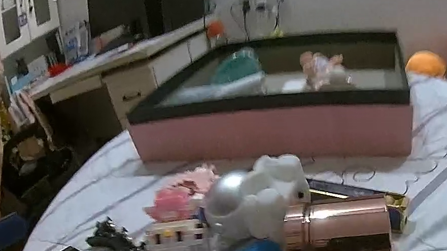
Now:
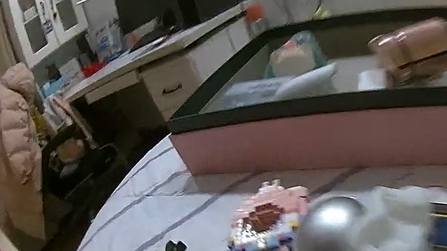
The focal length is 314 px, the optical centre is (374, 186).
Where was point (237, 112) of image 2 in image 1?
[184, 107]
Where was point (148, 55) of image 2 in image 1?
[113, 60]
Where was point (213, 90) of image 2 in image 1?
[167, 91]
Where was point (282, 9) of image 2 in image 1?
[242, 28]
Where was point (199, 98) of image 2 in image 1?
[154, 98]
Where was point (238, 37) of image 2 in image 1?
[197, 50]
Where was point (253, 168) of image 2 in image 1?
[192, 156]
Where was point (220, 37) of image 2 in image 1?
[181, 50]
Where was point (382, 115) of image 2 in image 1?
[291, 112]
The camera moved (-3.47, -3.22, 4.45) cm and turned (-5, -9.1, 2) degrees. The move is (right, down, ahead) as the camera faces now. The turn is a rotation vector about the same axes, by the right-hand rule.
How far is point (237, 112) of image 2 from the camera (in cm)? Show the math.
Same point in image 1: (184, 107)
Lens distortion: too large to triangulate
Depth ≈ 20.3 cm
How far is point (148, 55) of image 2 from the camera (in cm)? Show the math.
Same point in image 1: (113, 60)
Lens distortion: too large to triangulate
Depth ≈ 85.3 cm
